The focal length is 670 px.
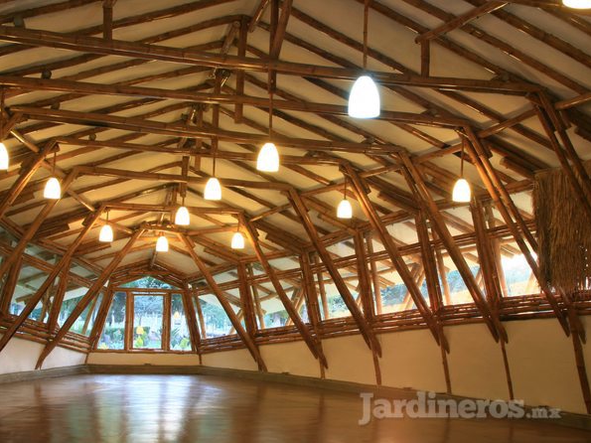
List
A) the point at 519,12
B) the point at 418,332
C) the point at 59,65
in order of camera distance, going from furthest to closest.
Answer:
the point at 418,332, the point at 59,65, the point at 519,12

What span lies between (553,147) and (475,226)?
8.10 feet

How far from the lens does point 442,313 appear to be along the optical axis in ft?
35.0

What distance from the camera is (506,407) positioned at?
908 centimetres

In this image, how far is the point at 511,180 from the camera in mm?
9166

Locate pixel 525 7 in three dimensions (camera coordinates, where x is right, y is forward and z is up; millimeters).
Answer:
(2170, 6275, 2015)

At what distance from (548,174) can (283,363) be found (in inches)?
326

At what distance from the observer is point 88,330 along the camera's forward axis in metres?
17.4

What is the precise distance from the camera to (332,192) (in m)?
11.8

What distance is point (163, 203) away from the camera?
1480 cm

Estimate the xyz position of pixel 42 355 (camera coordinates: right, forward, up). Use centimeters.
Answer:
(-555, 1454, -293)

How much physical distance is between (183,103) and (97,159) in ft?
5.95

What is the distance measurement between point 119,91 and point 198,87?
2.59 meters

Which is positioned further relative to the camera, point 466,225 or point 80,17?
point 466,225

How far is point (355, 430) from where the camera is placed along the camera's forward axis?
6.35 metres

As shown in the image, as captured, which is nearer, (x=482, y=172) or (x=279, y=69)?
(x=279, y=69)

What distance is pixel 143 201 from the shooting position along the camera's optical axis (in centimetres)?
1427

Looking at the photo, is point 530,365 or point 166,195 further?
point 166,195

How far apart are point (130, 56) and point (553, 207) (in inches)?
202

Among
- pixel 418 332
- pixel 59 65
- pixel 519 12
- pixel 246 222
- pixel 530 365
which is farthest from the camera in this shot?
pixel 246 222

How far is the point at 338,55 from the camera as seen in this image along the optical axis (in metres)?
8.41

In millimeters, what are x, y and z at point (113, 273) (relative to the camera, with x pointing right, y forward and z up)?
(-4757, 17378, -1365)

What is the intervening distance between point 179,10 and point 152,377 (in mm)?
10141
